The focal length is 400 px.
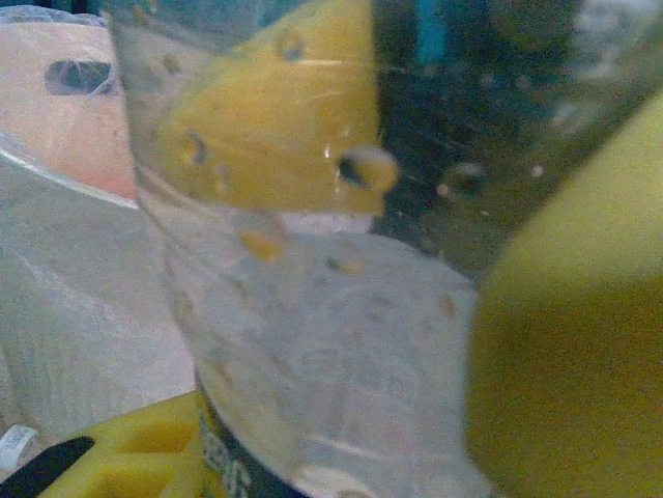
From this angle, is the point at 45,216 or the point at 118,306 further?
the point at 118,306

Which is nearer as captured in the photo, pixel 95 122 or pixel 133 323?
pixel 133 323

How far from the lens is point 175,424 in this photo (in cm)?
7.0

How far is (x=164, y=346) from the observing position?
21.6cm

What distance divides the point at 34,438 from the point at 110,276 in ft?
0.778

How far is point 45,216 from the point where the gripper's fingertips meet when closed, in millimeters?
160

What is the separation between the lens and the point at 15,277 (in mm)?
214

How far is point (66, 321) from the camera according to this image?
8.50 inches

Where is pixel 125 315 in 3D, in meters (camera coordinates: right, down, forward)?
(-0.104, 0.034, 0.203)

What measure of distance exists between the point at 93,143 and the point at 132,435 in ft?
1.194

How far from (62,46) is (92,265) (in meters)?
0.209

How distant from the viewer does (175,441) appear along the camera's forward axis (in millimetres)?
71

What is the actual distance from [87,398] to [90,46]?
26.6cm

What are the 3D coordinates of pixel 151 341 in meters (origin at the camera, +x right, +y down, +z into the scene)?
(-0.096, 0.050, 0.214)

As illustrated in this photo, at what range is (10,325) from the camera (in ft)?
0.850

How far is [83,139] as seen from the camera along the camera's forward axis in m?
0.346

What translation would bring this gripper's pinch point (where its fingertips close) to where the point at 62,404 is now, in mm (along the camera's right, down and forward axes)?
(-200, 81, 202)

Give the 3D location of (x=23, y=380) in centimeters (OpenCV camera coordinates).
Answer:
(-23.5, 10.0, 30.4)

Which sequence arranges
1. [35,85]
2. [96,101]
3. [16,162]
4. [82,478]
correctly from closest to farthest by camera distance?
[82,478], [16,162], [35,85], [96,101]

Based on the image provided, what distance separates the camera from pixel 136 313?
7.98 inches

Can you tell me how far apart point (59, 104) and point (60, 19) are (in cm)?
6.0

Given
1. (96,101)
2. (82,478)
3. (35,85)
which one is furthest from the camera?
(96,101)

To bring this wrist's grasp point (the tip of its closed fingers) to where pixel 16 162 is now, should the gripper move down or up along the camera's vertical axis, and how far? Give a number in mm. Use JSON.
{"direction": "up", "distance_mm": 70}

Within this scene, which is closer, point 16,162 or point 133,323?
point 16,162

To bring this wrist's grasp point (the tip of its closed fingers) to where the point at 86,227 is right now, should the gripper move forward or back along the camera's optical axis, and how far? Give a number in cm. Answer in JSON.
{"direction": "forward", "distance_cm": 8.2}

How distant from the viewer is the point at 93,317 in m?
0.201

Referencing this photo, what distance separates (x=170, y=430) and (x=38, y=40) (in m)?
0.321
